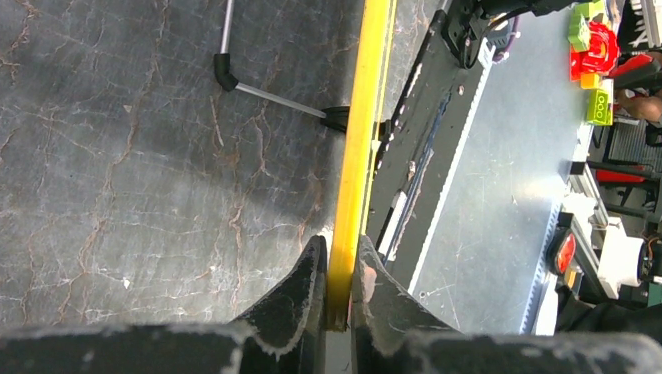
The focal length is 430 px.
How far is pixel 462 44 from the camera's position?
504 mm

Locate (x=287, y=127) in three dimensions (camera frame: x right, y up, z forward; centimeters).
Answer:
(-3.4, 4.7, 34.5)

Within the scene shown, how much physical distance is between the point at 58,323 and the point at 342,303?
8.34 inches

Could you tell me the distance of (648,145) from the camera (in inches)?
113.12

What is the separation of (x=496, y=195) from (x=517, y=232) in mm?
103

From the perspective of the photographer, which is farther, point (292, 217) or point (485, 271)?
point (485, 271)

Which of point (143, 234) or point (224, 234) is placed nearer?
point (143, 234)

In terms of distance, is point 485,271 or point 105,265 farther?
point 485,271

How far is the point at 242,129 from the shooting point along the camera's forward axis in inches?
12.47

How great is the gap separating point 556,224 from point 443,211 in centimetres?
40.5

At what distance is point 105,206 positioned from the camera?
0.839 feet

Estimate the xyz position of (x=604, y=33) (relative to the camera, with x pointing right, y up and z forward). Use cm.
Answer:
(51.1, 28.7, 78.9)

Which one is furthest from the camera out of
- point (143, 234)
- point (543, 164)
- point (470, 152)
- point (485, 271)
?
point (543, 164)

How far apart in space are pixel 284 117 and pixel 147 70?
0.11 metres

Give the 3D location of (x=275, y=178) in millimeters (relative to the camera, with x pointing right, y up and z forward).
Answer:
(-43, 7, 341)

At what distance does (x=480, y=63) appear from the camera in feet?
1.81

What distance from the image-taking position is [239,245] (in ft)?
1.05

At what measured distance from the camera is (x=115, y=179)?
0.849ft

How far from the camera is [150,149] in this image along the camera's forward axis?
272 mm

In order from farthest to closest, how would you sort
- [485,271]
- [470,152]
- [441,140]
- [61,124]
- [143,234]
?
1. [485,271]
2. [470,152]
3. [441,140]
4. [143,234]
5. [61,124]

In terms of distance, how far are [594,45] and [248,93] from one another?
759 millimetres

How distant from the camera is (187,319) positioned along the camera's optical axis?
29.5 centimetres

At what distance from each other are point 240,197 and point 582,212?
0.77 meters
